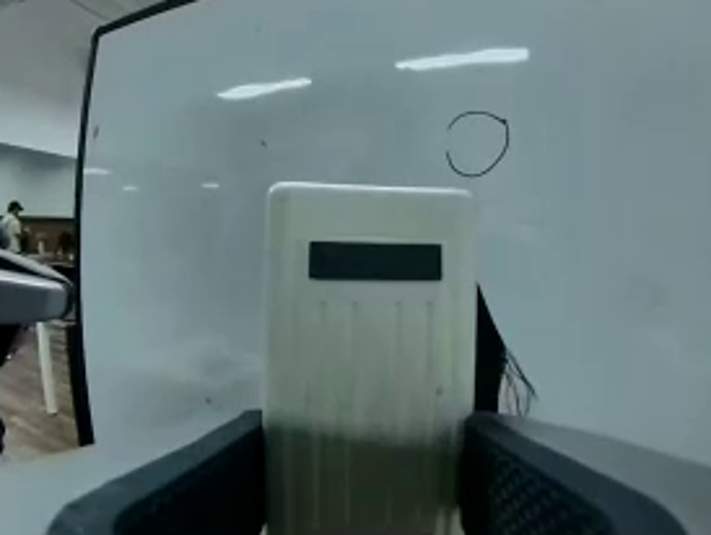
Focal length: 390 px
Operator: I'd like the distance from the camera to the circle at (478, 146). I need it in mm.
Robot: 442
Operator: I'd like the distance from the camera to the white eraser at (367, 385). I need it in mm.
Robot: 91
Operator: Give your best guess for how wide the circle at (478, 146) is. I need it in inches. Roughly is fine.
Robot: 3
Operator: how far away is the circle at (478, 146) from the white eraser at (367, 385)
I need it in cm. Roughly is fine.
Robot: 40
